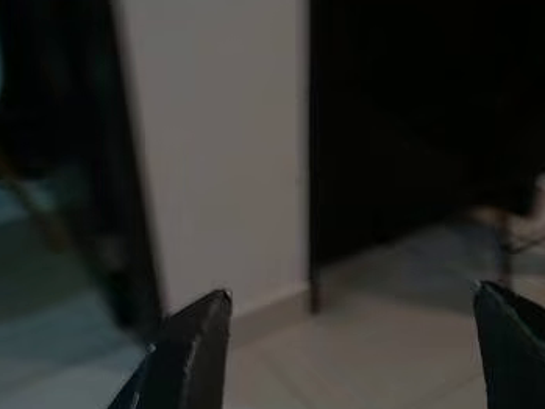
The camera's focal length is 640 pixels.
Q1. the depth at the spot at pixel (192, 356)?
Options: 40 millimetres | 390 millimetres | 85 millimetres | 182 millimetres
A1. 85 millimetres

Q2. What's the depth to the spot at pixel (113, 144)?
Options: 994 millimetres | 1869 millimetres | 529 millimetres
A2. 994 millimetres

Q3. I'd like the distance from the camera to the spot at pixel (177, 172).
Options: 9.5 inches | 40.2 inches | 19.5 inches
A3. 40.2 inches

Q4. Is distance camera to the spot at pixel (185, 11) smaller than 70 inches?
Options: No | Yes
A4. Yes

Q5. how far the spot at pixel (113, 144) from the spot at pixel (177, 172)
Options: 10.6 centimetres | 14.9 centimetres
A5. 10.6 centimetres

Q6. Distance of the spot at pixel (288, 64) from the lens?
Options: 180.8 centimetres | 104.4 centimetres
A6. 104.4 centimetres

